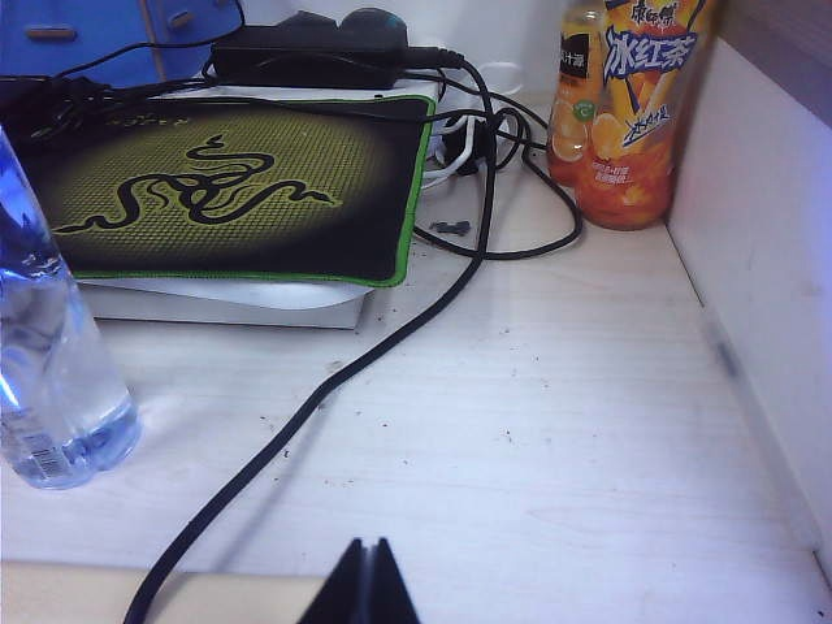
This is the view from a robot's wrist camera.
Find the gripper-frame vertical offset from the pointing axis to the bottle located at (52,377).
It's 2.5 in down.
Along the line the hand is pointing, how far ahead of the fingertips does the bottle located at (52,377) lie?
Estimated 4.7 in.
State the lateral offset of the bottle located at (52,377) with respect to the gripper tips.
5.5 in to the left, more or less.
